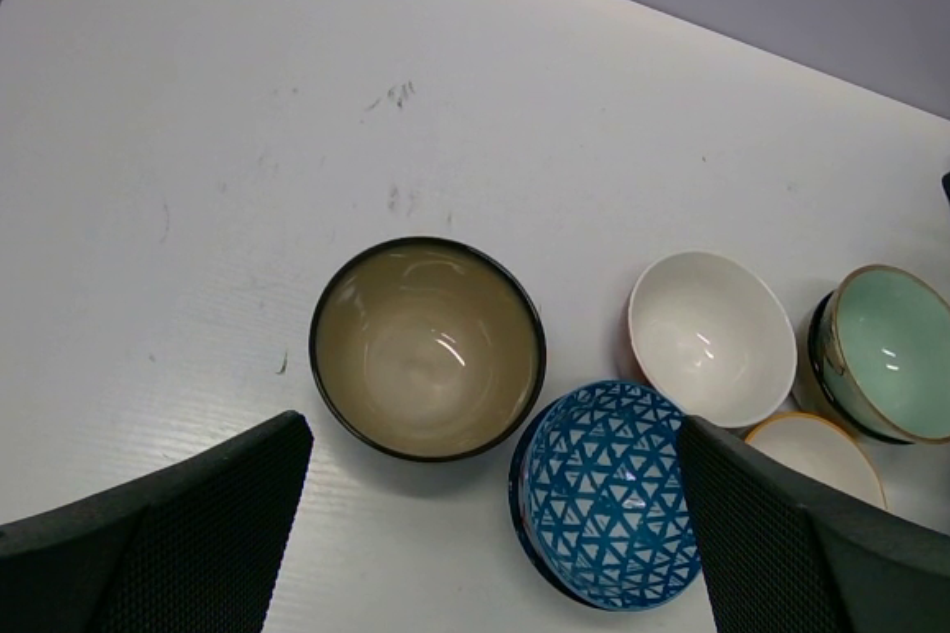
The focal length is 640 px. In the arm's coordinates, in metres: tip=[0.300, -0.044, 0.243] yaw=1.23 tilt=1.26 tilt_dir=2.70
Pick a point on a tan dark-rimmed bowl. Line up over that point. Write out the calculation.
Tan dark-rimmed bowl: pixel (425, 345)
Going straight down, the gripper lands at: (382, 524)
Gap right in the picture ≈ 0.014 m
Gap up in the picture ≈ 0.103 m
Picture right, in the arm's axes = (cos(yaw), sin(yaw)) = (cos(1.23), sin(1.23)) = (0.334, 0.942)
Picture up, in the arm's axes = (-sin(yaw), cos(yaw)) = (-0.942, 0.334)
Move = gap right * picture right + gap up * picture up = 0.014 * (0.334, 0.942) + 0.103 * (-0.942, 0.334) = (-0.092, 0.048) m
Target = tip + move = (0.300, -0.044) + (-0.092, 0.048) = (0.208, 0.004) m
Length of the move = sqrt((-0.092)^2 + 0.048^2) = 0.104 m
Lined up before moving (within 0.02 m)? 0.104 >= 0.02, so no
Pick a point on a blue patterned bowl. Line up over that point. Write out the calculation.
Blue patterned bowl: pixel (607, 522)
Going straight down, the gripper lands at: (382, 524)
Gap right in the picture ≈ 0.127 m
Gap up in the picture ≈ 0.005 m
Picture right, in the arm's axes = (cos(yaw), sin(yaw)) = (cos(1.23), sin(1.23)) = (0.334, 0.942)
Picture up, in the arm's axes = (-sin(yaw), cos(yaw)) = (-0.942, 0.334)
Move = gap right * picture right + gap up * picture up = 0.127 * (0.334, 0.942) + 0.005 * (-0.942, 0.334) = (0.038, 0.121) m
Target = tip + move = (0.300, -0.044) + (0.038, 0.121) = (0.338, 0.077) m
Length of the move = sqrt(0.038^2 + 0.121^2) = 0.127 m
Lined up before moving (within 0.02 m)? 0.127 >= 0.02, so no
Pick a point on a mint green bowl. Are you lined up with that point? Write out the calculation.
Mint green bowl: pixel (896, 353)
Going straight down, the gripper lands at: (382, 524)
Gap right in the picture ≈ 0.342 m
Gap up in the picture ≈ 0.125 m
Picture right, in the arm's axes = (cos(yaw), sin(yaw)) = (cos(1.23), sin(1.23)) = (0.334, 0.942)
Picture up, in the arm's axes = (-sin(yaw), cos(yaw)) = (-0.942, 0.334)
Move = gap right * picture right + gap up * picture up = 0.342 * (0.334, 0.942) + 0.125 * (-0.942, 0.334) = (-0.004, 0.364) m
Target = tip + move = (0.300, -0.044) + (-0.004, 0.364) = (0.296, 0.320) m
Length of the move = sqrt((-0.004)^2 + 0.364^2) = 0.364 m
Lined up (within 0.02 m)? 0.364 >= 0.02, so no
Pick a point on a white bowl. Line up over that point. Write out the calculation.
White bowl: pixel (712, 338)
Going straight down, the gripper lands at: (382, 524)
Gap right in the picture ≈ 0.210 m
Gap up in the picture ≈ 0.130 m
Picture right, in the arm's axes = (cos(yaw), sin(yaw)) = (cos(1.23), sin(1.23)) = (0.334, 0.942)
Picture up, in the arm's axes = (-sin(yaw), cos(yaw)) = (-0.942, 0.334)
Move = gap right * picture right + gap up * picture up = 0.210 * (0.334, 0.942) + 0.130 * (-0.942, 0.334) = (-0.052, 0.241) m
Target = tip + move = (0.300, -0.044) + (-0.052, 0.241) = (0.248, 0.197) m
Length of the move = sqrt((-0.052)^2 + 0.241^2) = 0.247 m
Lined up before moving (within 0.02 m)? 0.247 >= 0.02, so no
